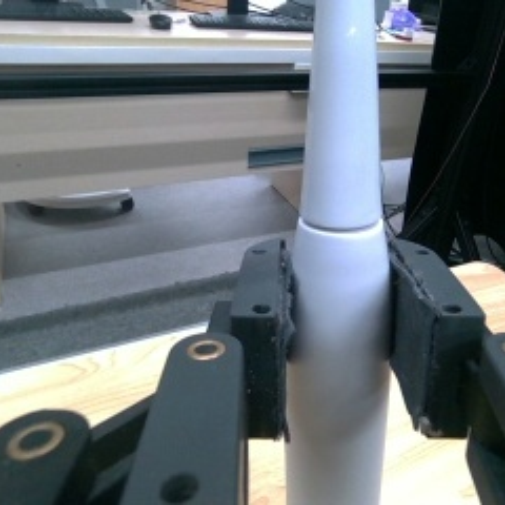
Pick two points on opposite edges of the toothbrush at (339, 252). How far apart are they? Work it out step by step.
Real size: about 1.9 cm
Opposite edges: (293, 252), (386, 252)
Size in pixels = 386 - 293 = 93 px
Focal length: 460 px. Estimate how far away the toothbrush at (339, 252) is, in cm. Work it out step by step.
Distance = focal length * real size / size in pixels = 460 * 1.9 / 93 = 9.4 cm
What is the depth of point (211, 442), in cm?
5.2
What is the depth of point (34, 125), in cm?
112.1
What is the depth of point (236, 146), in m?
1.395
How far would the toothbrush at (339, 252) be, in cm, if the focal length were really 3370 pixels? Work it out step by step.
Distance = focal length * real size / size in pixels = 3370 * 1.9 / 93 = 68.8 cm
